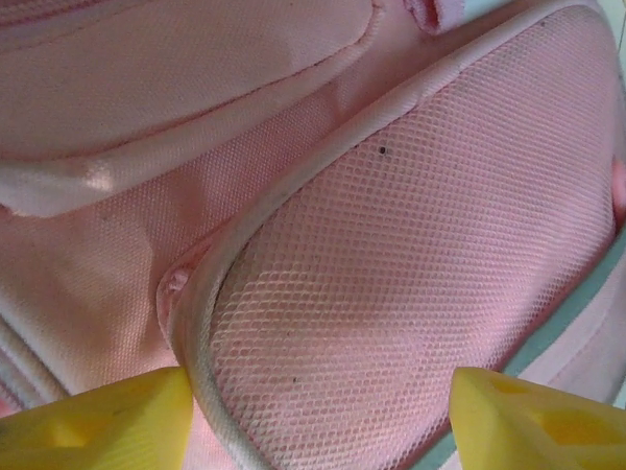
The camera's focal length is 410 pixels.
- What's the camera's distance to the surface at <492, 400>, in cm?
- 7.4 centimetres
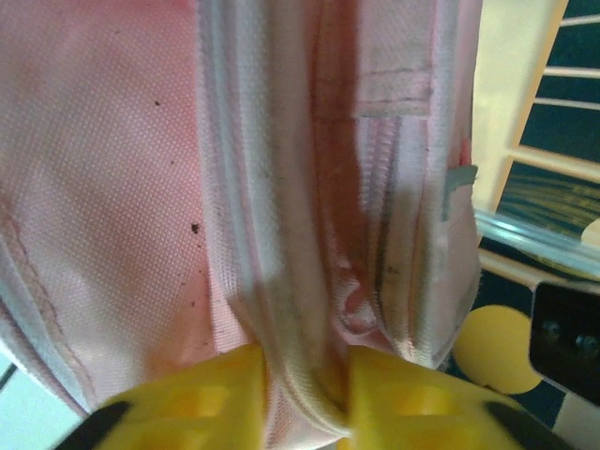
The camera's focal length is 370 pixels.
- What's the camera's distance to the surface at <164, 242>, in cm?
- 9.4 centimetres
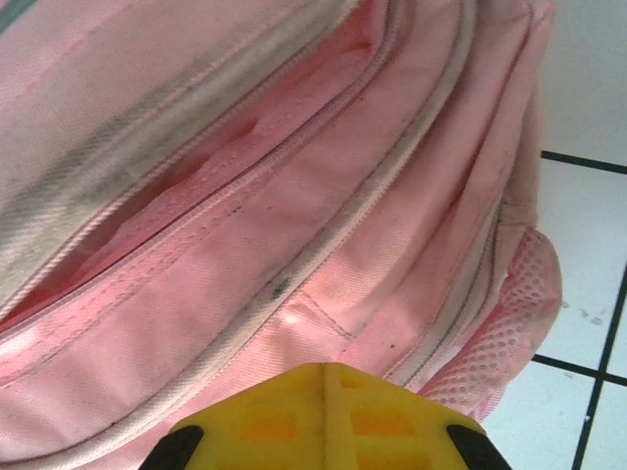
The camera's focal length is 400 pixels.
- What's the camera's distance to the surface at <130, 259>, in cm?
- 17.6 centimetres
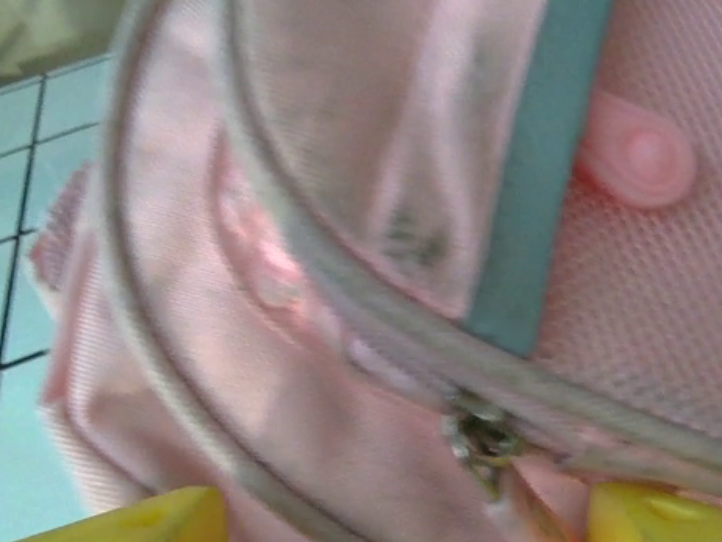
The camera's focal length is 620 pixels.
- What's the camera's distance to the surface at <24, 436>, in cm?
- 25.4 centimetres
